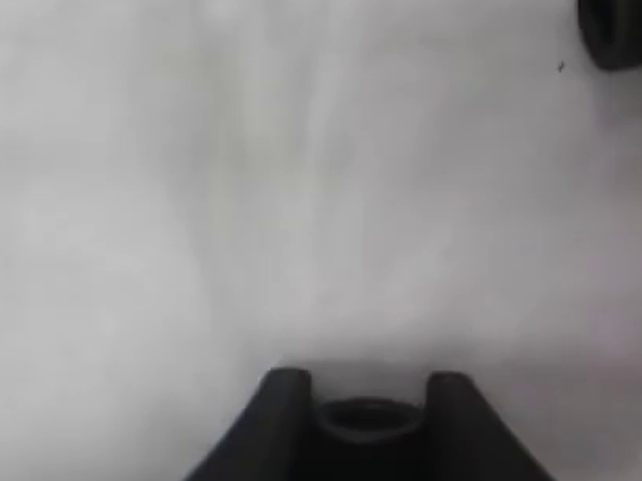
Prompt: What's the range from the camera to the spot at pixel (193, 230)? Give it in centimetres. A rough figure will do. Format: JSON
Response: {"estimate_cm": 11}

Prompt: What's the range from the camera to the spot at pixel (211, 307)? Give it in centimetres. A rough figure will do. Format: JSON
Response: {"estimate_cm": 11}

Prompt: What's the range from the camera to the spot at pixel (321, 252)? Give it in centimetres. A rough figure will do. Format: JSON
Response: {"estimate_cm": 11}

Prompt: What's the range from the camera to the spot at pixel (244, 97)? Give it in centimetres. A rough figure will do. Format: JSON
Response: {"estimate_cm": 11}

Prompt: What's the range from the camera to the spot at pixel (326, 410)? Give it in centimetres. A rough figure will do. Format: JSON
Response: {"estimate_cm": 11}

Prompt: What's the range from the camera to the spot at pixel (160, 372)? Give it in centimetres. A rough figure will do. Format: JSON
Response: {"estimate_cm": 11}

